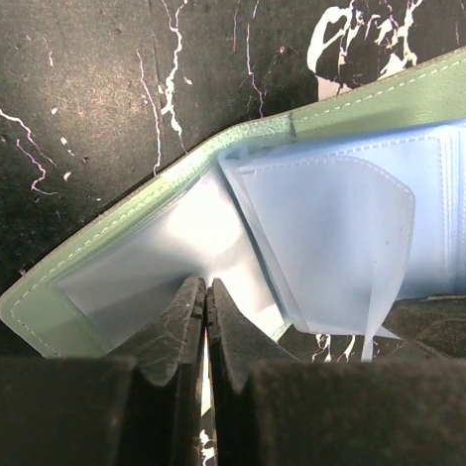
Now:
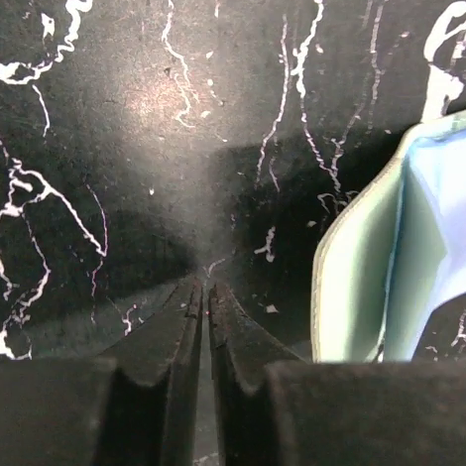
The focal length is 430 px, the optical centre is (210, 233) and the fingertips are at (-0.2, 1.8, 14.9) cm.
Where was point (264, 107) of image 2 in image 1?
[137, 155]
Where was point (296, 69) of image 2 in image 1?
[166, 107]
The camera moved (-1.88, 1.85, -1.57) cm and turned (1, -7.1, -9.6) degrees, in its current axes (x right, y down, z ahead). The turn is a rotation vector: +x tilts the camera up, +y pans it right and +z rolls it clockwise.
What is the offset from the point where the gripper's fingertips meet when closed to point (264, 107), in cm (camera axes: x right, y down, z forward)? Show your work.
In image 1: (137, 155)
Lens distortion: small
Corrected for the turn = (137, 155) rotated by (-1, 7.1, 9.6) degrees = (204, 157)
Shift in x = 204 - 264 = -60 px
Pixels from centre = 204 - 210 = -6 px
Depth = (focal length * move right - pixels from centre * move ahead) / shift = (430 * (-1.88) - (-6) * (-1.57)) / (-60) = (-808.4 - 9.42) / (-60) = -817.82 / (-60) = 13.6 cm
Right of the camera = (x - centre x) * depth / focal length = (264 - 210) * 13.6 / 430 = 1.7 cm
Down from the camera = (y - centre y) * depth / focal length = (107 - 233) * 13.6 / 430 = -4.0 cm
From the fingertips = (right, down, depth) - fingertips = (1.7, -4.0, 13.6) - (-0.2, 1.8, 14.9) = (1.9, -5.8, -1.3) cm
Would closing now pinch that exact spot? no
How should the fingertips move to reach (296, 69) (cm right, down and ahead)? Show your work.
In image 1: (166, 107)
Lens distortion: small
Corrected for the turn = (166, 107) rotated by (-1, 7.1, 9.6) degrees = (240, 114)
Shift in x = 240 - 296 = -56 px
Pixels from centre = 240 - 210 = 30 px
Depth = (focal length * move right - pixels from centre * move ahead) / shift = (430 * (-1.88) - 30 * (-1.57)) / (-56) = (-808.4 - (-47.1)) / (-56) = -761.3 / (-56) = 13.6 cm
Right of the camera = (x - centre x) * depth / focal length = (296 - 210) * 13.6 / 430 = 2.7 cm
Down from the camera = (y - centre y) * depth / focal length = (69 - 233) * 13.6 / 430 = -5.2 cm
From the fingertips = (right, down, depth) - fingertips = (2.7, -5.2, 13.6) - (-0.2, 1.8, 14.9) = (2.9, -7.0, -1.3) cm
Would closing now pinch that exact spot? no
